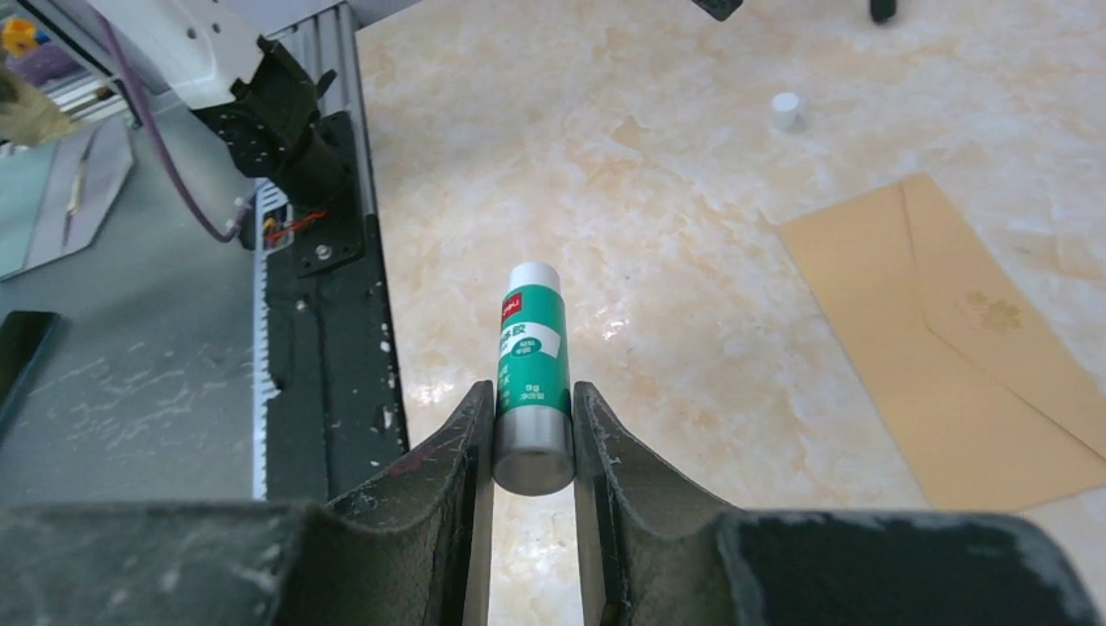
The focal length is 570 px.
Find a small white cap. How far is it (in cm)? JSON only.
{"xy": [531, 273], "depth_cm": 17.1}
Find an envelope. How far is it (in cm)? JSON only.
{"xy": [989, 398], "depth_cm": 33.0}
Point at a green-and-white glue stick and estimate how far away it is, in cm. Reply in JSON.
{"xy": [531, 470], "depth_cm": 13.1}
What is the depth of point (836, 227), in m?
0.402
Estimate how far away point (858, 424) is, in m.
0.344
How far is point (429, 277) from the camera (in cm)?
48.5
